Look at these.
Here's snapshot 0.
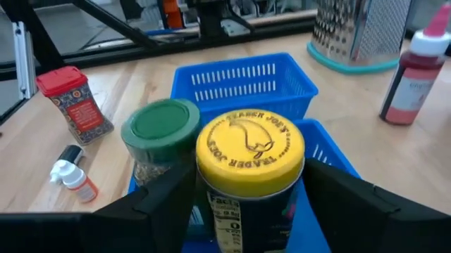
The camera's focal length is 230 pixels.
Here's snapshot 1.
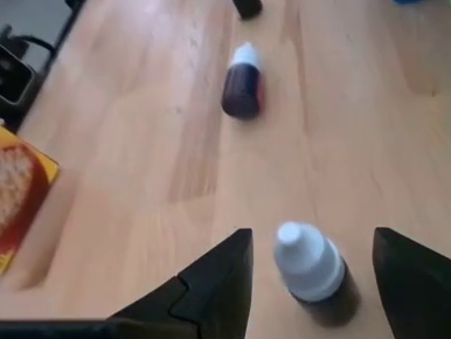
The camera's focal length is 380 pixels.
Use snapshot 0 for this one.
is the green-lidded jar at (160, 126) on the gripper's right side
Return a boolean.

false

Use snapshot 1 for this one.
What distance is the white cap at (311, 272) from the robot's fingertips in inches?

Roughly 0.5in.

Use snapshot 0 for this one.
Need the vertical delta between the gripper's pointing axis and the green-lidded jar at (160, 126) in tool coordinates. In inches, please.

Just 0.5in up.

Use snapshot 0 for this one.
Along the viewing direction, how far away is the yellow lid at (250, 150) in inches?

I'd estimate 3.8in.

